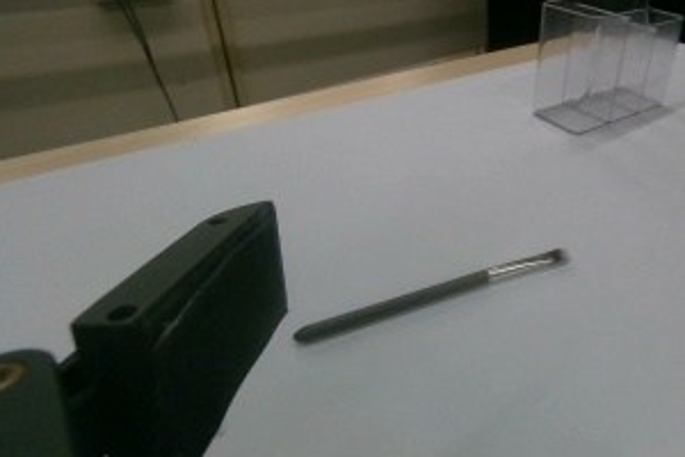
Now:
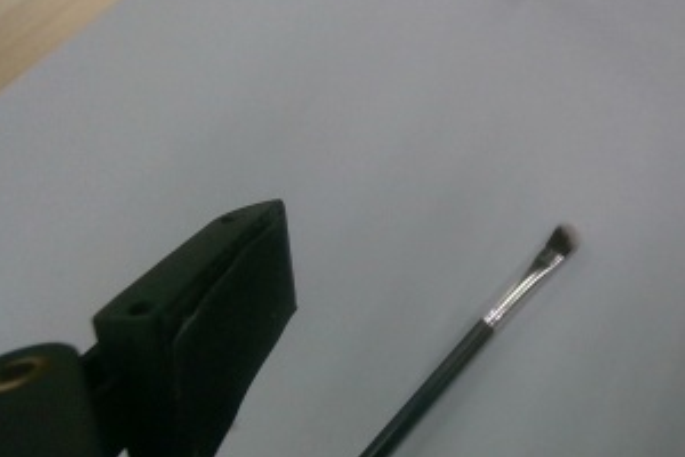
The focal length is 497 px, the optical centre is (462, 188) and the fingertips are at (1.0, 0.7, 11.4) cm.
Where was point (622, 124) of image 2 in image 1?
[625, 217]
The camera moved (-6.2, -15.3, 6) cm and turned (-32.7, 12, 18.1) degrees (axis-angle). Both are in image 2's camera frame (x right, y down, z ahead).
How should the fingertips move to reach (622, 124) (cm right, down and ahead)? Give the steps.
In image 1: (625, 217)
Lens distortion: small
Without the rotation = (625, 217) rotated by (32.7, -12, -18.1) degrees = (484, -127)
Parallax in y = -127 - 124 = -251 px
Pixels from centre = -127 - 188 = -315 px
Depth = (focal length · move down - pixels from centre · move ahead) / parallax = (497 · (-15.3) - (-315) · 6) / (-251) = (-7604.1 - (-1890)) / (-251) = -5714.1 / (-251) = 22.8 cm
Right of the camera = (x - centre x) · depth / focal length = (622 - 462) · 22.8 / 497 = 7.3 cm
Down from the camera = (y - centre y) · depth / focal length = (124 - 188) · 22.8 / 497 = -2.9 cm
Offset = (right, down, depth) - fingertips = (7.3, -2.9, 22.8) - (1.0, 0.7, 11.4) = (6.3, -3.6, 11.4) cm
Between the fingers? no
